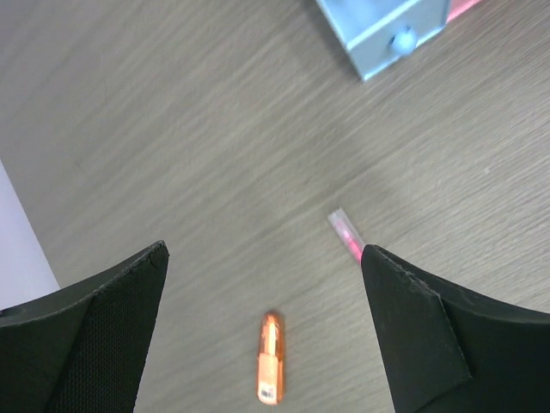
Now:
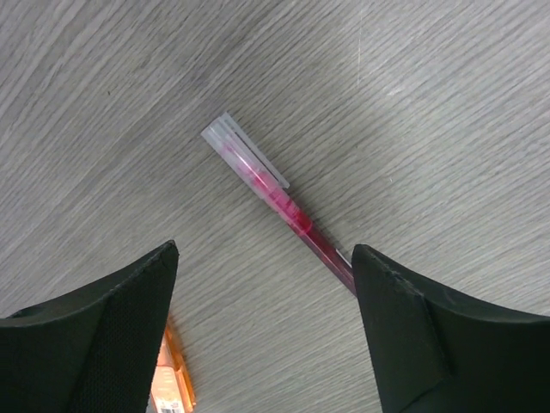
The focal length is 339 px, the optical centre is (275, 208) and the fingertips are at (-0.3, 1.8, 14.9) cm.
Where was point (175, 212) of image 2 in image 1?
[303, 257]
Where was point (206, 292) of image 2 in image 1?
[309, 309]
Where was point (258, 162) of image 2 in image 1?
[354, 234]
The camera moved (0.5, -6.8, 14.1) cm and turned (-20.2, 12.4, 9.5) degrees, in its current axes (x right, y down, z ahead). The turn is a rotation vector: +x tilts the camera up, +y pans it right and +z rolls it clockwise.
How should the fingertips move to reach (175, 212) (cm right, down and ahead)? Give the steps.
Same point in image 1: (303, 257)
Lens distortion: small
With the camera's turn undone = (303, 257) rotated by (20.2, -12.4, -9.5) degrees = (226, 137)
Parallax in y = 137 − 212 = -75 px
Pixels from centre = 137 − 208 = -71 px
Depth = (focal length × move down − pixels from centre × move ahead) ÷ parallax = (339 × (-6.8) − (-71) × 14.1) ÷ (-75) = (-2305.2 − (-1001.1)) ÷ (-75) = -1304.1 ÷ (-75) = 17.4 cm
Right of the camera = (x − centre x) × depth ÷ focal length = (175 − 275) × 17.4 ÷ 339 = -5.1 cm
Down from the camera = (y − centre y) × depth ÷ focal length = (212 − 208) × 17.4 ÷ 339 = 0.2 cm
Offset = (right, down, depth) − fingertips = (-5.1, 0.2, 17.4) − (-0.3, 1.8, 14.9) = (-4.8, -1.6, 2.5) cm
Between the fingers? no
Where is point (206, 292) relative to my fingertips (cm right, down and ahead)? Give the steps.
Same point in image 1: (309, 309)
Lens distortion: small
With the camera's turn undone = (309, 309) rotated by (20.2, -12.4, -9.5) degrees = (241, 186)
Parallax in y = 186 − 292 = -106 px
Pixels from centre = 186 − 208 = -22 px
Depth = (focal length × move down − pixels from centre × move ahead) ÷ parallax = (339 × (-6.8) − (-22) × 14.1) ÷ (-106) = (-2305.2 − (-310.2)) ÷ (-106) = -1995 ÷ (-106) = 18.8 cm
Right of the camera = (x − centre x) × depth ÷ focal length = (206 − 275) × 18.8 ÷ 339 = -3.8 cm
Down from the camera = (y − centre y) × depth ÷ focal length = (292 − 208) × 18.8 ÷ 339 = 4.7 cm
Offset = (right, down, depth) − fingertips = (-3.8, 4.7, 18.8) − (-0.3, 1.8, 14.9) = (-3.5, 2.9, 3.9) cm
Between the fingers? no
